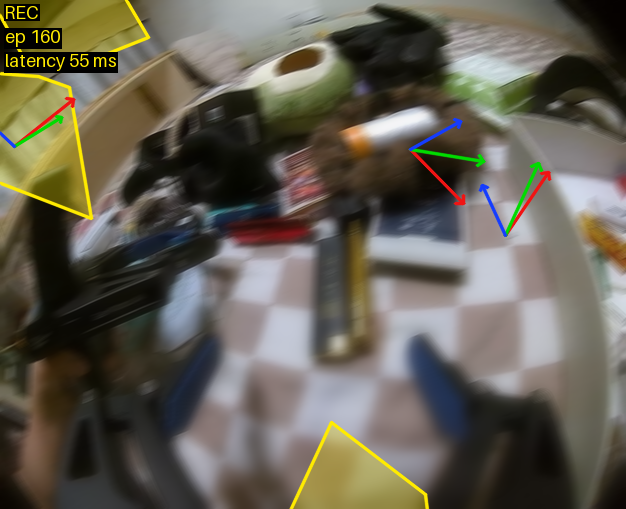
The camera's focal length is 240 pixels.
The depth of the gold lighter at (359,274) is 0.13 metres.
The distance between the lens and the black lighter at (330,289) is 0.14 metres.
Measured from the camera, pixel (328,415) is 0.11 metres away.
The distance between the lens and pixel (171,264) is 0.13 metres.
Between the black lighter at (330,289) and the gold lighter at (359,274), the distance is 0.02 metres.
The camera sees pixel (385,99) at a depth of 0.19 metres.
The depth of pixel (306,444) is 0.10 metres.
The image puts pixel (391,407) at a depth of 0.10 metres.
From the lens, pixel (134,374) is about 0.17 metres away.
